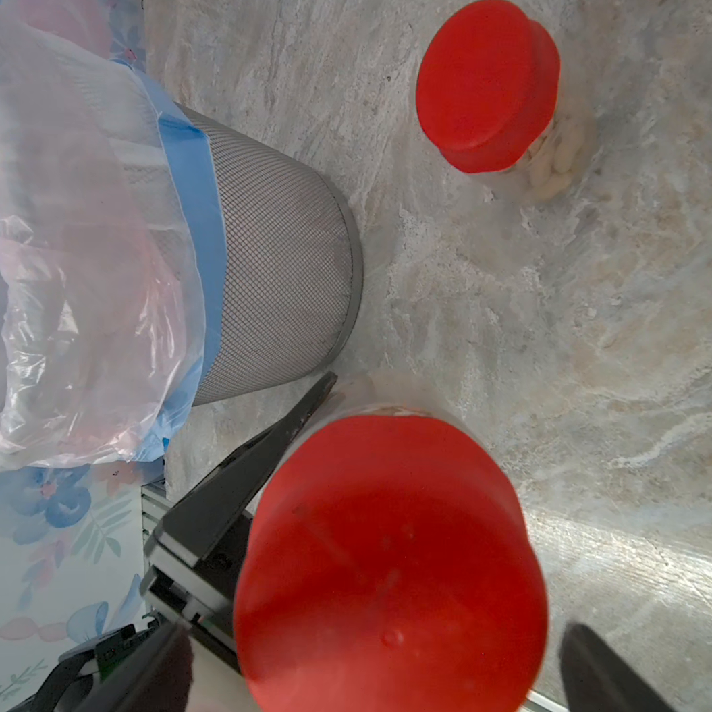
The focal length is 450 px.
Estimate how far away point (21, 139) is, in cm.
20.1
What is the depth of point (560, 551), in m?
0.358
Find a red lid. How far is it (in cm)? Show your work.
Location: (389, 597)
Edges: (236, 592), (546, 600)
Size in the image = sqrt((546 - 236)**2 + (600 - 592)**2) = 310 px
Physical size ~ 6.1 cm
Distance = focal length * physical size / size in the image = 450 * 6.1 / 310 = 8.9 cm
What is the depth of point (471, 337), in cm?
38.3
